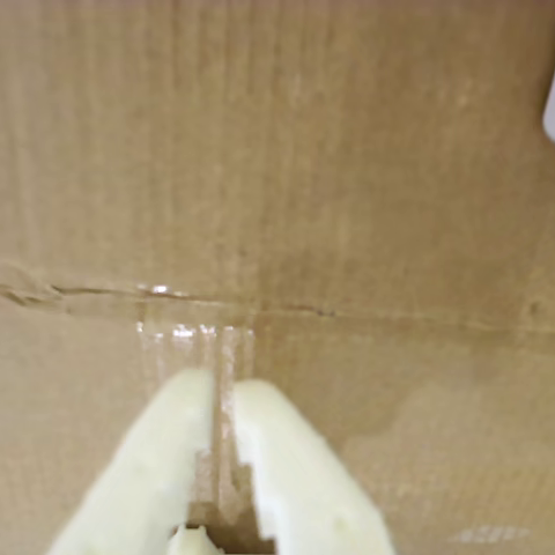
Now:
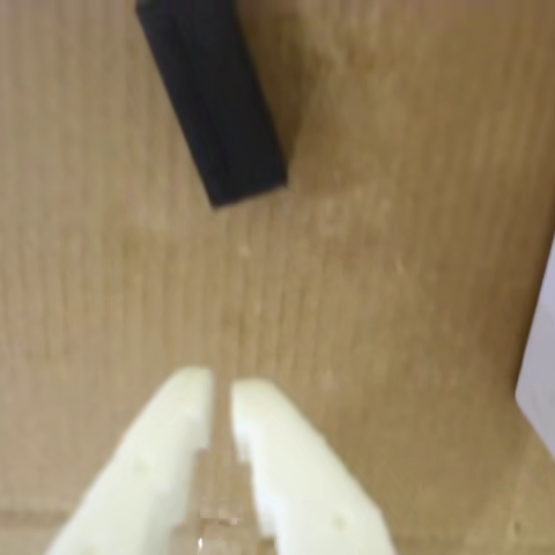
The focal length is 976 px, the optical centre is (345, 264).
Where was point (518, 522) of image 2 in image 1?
[535, 302]
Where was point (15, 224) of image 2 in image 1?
out of view
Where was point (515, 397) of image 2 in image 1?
[542, 124]
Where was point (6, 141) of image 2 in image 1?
out of view
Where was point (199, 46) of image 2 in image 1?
out of view
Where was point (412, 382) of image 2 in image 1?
[408, 100]
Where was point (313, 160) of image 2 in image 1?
out of view
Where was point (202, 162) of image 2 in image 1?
out of view
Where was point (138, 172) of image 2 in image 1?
out of view
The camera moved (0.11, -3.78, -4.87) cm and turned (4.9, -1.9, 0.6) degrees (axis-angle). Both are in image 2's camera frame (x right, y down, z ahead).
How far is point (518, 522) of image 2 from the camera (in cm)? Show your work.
Match in image 1: (535, 302)
Lens distortion: small
Corrected for the turn = (535, 302) rotated by (-4.9, 1.9, -0.6) degrees = (571, 384)
Disparity in y = 384 - 522 = -138 px
Pixels from centre = 384 - 264 = 120 px
Depth = (focal length * move down - pixels from centre * move ahead) / disparity = (976 * (-3.78) - 120 * (-4.87)) / (-138) = (-3689.28 - (-584.4)) / (-138) = -3104.88 / (-138) = 22.5 cm
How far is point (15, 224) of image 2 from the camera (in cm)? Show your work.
Match in image 1: out of view, so can't triangulate
Depth by eye: about 19.1 cm
